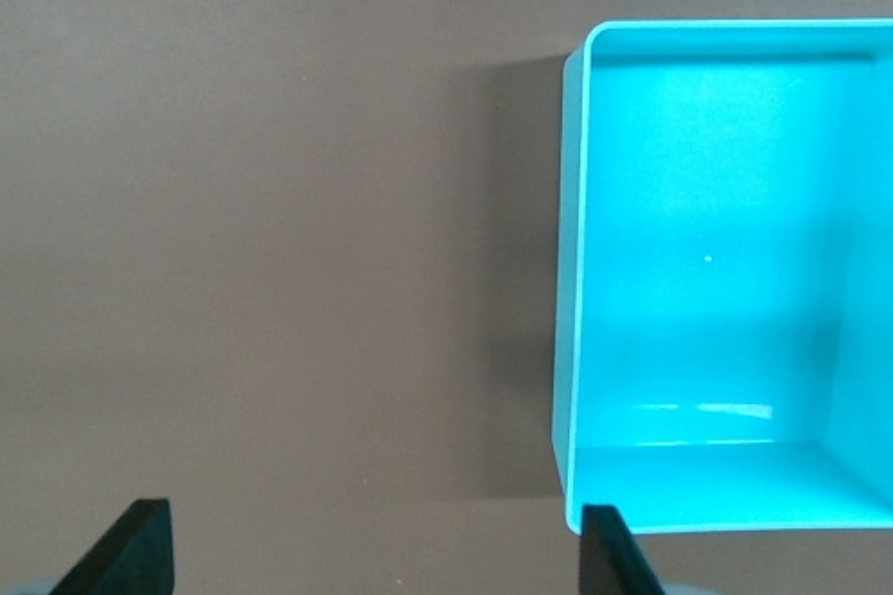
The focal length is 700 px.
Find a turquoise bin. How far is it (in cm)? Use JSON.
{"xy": [773, 178], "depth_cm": 50.3}
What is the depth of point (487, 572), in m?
0.577
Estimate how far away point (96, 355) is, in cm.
52.8
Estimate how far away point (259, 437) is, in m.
0.546
